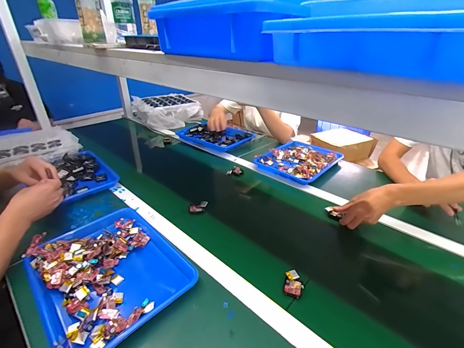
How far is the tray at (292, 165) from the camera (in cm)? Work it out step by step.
Edge pixels: (253, 162), (343, 155)
True size ≈ 36.5 cm
Size in the image = √((343 - 253)² + (162 - 155)²) = 90 px
Focal length ≈ 250 px
Depth = focal length × true size / size in the image = 250 × 36.5 / 90 = 101.4 cm
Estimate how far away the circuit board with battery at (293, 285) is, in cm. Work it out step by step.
Edge pixels: (294, 269), (294, 298)
True size ≈ 5.9 cm
Size in the image = 298 - 269 = 29 px
Depth = focal length × true size / size in the image = 250 × 5.9 / 29 = 50.9 cm
